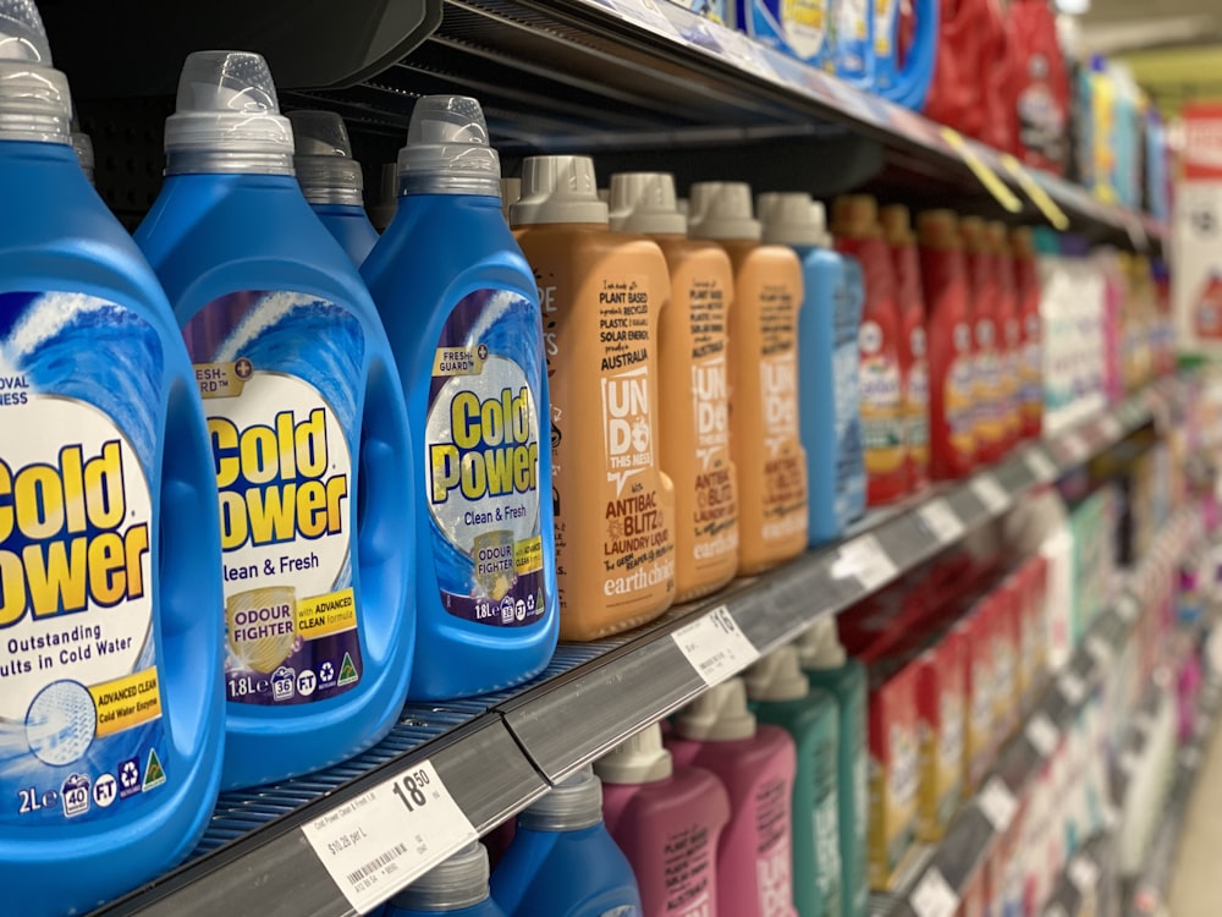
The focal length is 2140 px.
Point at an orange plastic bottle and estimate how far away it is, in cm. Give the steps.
Location: (601, 399)
Edges: (576, 157), (623, 626)
Size in pixels = √((623 − 576)² + (626 − 157)²) = 471 px
Physical size ≈ 24.5 cm
Depth = focal length × physical size / size in pixels = 2140 × 24.5 / 471 = 111.3 cm
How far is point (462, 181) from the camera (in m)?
0.983
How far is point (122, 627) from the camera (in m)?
0.801
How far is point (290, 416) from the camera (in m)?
0.887
